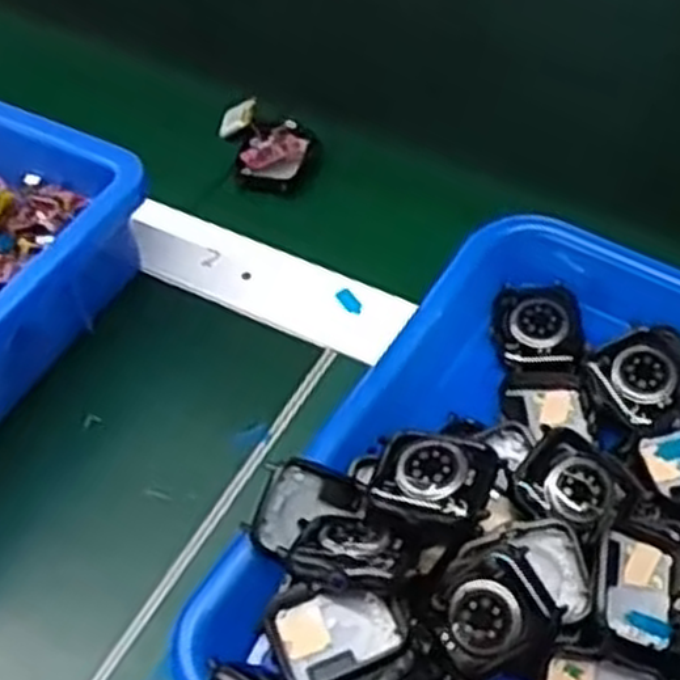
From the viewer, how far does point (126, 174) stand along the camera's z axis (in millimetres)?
458

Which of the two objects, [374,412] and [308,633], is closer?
[308,633]

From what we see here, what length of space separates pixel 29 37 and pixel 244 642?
2.219 feet

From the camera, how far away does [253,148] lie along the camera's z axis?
54.5cm

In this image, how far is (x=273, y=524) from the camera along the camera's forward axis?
36.5 cm

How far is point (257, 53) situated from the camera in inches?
55.18

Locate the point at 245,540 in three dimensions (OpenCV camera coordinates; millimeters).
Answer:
(-33, 70, 364)

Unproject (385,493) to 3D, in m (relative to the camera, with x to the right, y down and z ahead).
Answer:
(0.016, 0.053, 0.360)

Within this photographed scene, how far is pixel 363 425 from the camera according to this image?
1.301 feet

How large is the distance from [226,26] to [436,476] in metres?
1.140

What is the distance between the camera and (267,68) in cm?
139.3

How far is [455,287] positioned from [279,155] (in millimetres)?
164

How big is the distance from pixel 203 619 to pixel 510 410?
0.143 metres

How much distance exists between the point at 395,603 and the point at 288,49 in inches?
46.33

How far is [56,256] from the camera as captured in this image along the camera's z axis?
44.0 centimetres

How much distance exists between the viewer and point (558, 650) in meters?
0.334

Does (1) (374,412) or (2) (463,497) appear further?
(1) (374,412)

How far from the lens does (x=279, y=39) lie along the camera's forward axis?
4.721 ft

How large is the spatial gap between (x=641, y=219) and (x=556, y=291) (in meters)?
0.624

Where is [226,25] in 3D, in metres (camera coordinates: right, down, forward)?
(-0.147, -0.411, 1.385)
